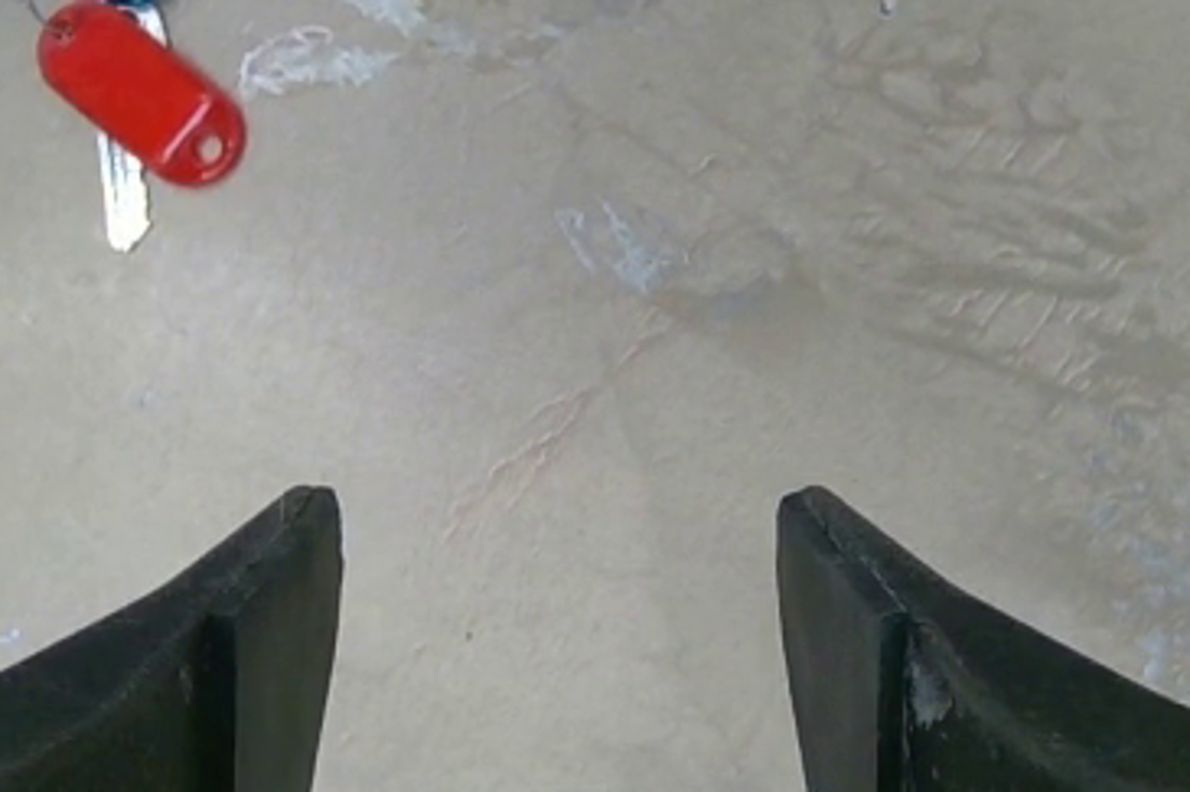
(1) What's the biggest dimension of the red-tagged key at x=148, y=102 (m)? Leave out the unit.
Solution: 0.050
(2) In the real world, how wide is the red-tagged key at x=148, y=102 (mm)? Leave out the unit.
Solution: 22
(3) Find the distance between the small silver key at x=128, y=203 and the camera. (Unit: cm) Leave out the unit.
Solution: 26.9
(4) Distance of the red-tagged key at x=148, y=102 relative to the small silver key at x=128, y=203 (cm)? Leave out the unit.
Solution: 2.1
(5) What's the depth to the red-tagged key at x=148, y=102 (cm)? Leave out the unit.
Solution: 26.5
